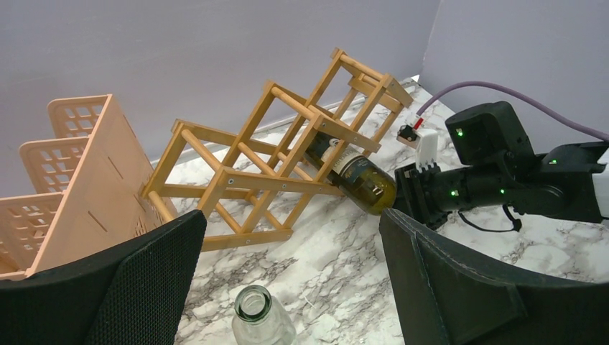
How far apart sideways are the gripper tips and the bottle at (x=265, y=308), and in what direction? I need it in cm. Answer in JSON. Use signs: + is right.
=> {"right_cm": -2.6}
